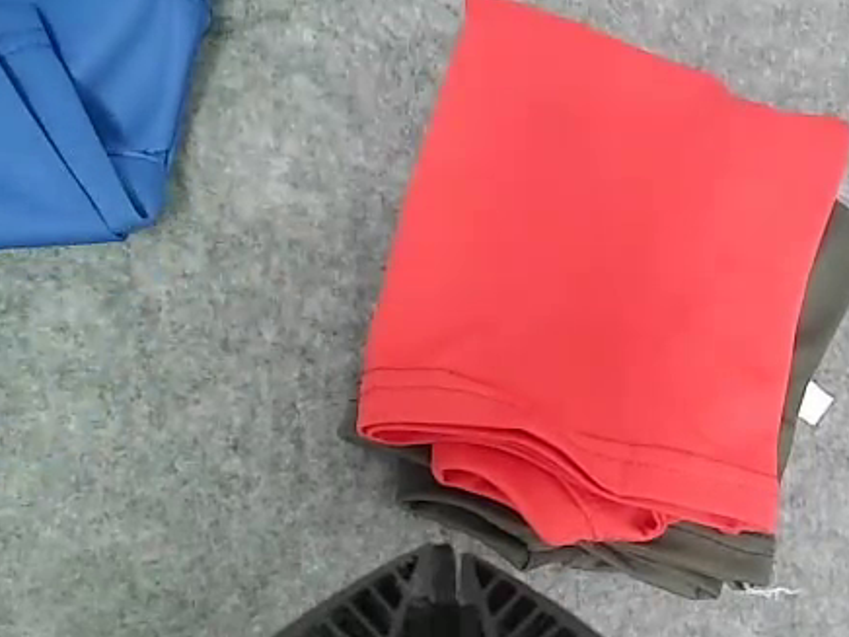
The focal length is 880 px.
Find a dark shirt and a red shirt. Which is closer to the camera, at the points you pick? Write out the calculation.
Dark shirt: at (826, 289), depth ≈ 32.9 cm
Red shirt: at (614, 293), depth ≈ 28.8 cm
Depths: 28.8 < 32.9
Closer to the camera: red shirt
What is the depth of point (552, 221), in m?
0.288
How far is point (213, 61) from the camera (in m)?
0.285
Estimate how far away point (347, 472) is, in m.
0.297
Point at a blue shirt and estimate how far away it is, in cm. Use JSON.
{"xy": [10, 98], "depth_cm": 25.0}
